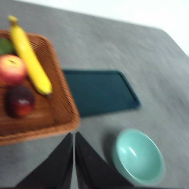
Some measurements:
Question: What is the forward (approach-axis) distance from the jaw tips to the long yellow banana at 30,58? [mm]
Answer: roughly 327 mm

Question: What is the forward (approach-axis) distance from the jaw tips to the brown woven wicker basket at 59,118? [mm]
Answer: roughly 253 mm

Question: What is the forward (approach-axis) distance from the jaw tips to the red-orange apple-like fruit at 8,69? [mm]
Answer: roughly 257 mm

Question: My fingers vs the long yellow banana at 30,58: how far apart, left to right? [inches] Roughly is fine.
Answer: left 4 in

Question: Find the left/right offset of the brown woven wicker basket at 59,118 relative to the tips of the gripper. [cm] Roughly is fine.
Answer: left 3 cm

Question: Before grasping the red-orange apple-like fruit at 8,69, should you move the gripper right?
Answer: no

